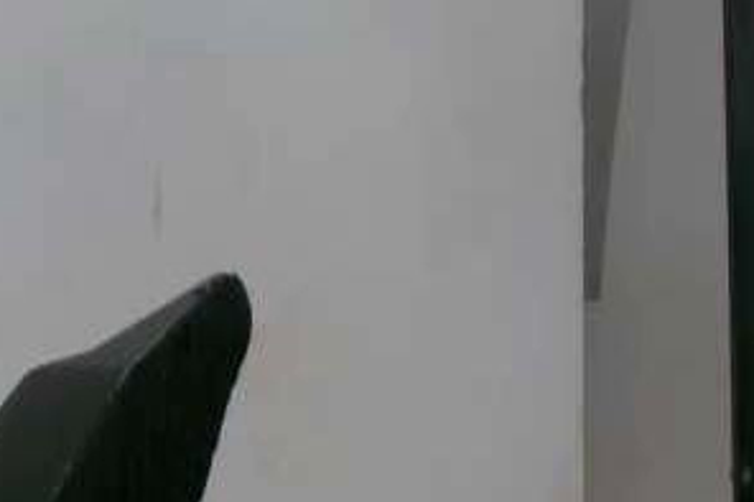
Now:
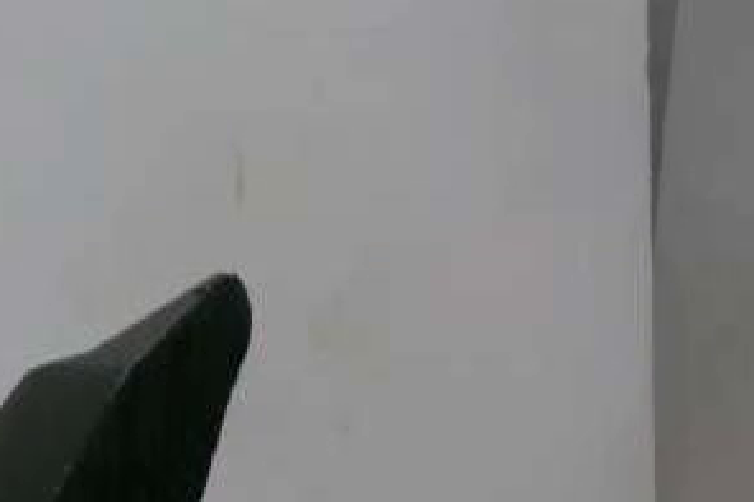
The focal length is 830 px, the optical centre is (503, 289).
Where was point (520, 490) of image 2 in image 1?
out of view
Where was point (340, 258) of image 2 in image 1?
[266, 279]
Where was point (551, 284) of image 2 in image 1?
[485, 308]
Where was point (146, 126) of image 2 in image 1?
[61, 136]
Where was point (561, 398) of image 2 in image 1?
[494, 426]
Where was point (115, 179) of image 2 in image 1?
[27, 192]
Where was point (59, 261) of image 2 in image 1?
out of view
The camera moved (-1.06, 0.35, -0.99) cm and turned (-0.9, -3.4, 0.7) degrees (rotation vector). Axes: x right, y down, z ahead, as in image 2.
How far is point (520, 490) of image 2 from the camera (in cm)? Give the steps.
In image 1: out of view, so can't triangulate
Depth by eye ≈ 48.1 cm
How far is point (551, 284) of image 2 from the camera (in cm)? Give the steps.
In image 1: (485, 308)
Lens distortion: small
With the camera's turn undone = (485, 308) rotated by (0.9, 3.4, -0.7) degrees = (534, 295)
Shift in x = 534 - 551 = -17 px
Pixels from centre = 534 - 503 = 31 px
Depth = (focal length × move right - pixels from centre × move ahead) / shift = (830 × (-1.06) - 31 × (-0.99)) / (-17) = (-879.8 - (-30.69)) / (-17) = -849.11 / (-17) = 49.9 cm
